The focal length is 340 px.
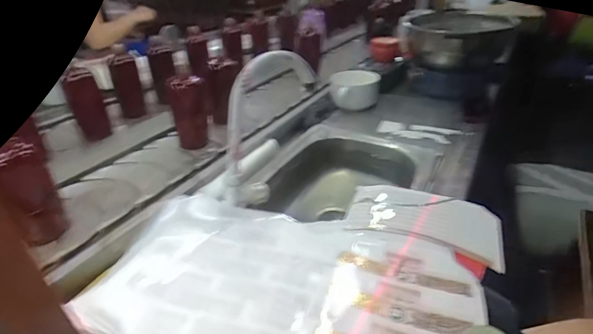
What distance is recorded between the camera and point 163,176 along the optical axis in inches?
27.83

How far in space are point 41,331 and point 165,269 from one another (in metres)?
0.31

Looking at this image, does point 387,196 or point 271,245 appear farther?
point 387,196

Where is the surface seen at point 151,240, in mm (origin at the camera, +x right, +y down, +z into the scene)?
(-247, 124, 583)

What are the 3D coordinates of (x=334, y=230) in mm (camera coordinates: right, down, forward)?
(67, 112, 600)

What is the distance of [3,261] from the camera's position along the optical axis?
20.3 cm

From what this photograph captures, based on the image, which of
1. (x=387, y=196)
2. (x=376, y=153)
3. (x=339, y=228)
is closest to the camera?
(x=339, y=228)

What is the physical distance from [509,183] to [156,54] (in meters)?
1.22

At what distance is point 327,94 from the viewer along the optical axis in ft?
3.62

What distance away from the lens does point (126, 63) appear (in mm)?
910

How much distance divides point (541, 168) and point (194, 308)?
53.31 inches

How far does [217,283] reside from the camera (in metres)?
0.51

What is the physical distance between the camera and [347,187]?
34.72 inches

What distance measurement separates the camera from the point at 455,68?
4.035 ft

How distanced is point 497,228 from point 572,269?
0.70 meters

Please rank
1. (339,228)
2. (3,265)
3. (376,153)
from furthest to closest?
(376,153) → (339,228) → (3,265)

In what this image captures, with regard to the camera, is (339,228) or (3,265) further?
(339,228)

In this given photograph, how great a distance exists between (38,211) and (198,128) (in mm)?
355

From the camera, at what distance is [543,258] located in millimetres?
1065

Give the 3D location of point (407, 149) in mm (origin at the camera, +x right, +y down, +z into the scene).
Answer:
(286, -46, 887)

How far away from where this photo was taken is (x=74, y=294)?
521mm

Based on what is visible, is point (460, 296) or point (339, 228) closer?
point (460, 296)

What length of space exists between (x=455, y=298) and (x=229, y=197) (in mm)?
389
